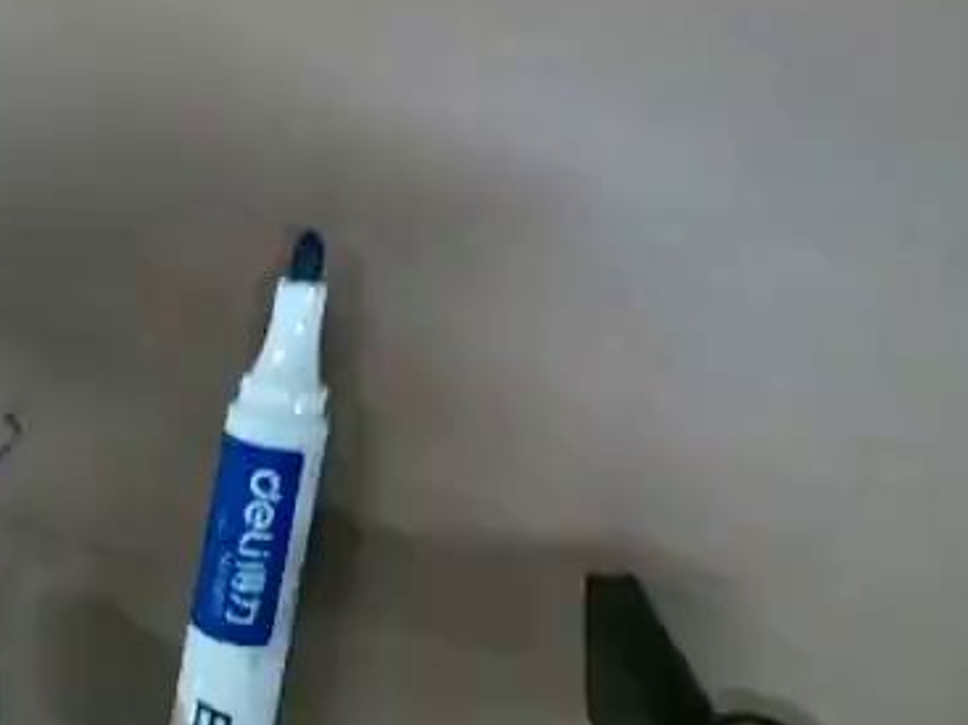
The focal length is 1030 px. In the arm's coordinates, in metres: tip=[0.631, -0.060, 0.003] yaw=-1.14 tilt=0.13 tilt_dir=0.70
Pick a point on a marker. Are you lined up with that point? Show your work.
Marker: pixel (254, 525)
Spot straight below the gripper: (295, 586)
Offset right in the picture: about -0.005 m
Offset up in the picture: about 0.013 m
Picture right, in the arm's axes = (cos(yaw), sin(yaw)) = (cos(-1.14), sin(-1.14)) = (0.418, -0.909)
Picture up, in the arm's axes = (-sin(yaw), cos(yaw)) = (0.909, 0.418)
Move = offset right * picture right + offset up * picture up = -0.005 * (0.418, -0.909) + 0.013 * (0.909, 0.418) = (0.010, 0.010) m
Goal = tip + move = (0.631, -0.060) + (0.010, 0.010) = (0.641, -0.050) m
Distance to move = sqrt(0.010^2 + 0.010^2) = 0.014 m
Lined up (within 0.02 m)? 0.014 < 0.02, so yes
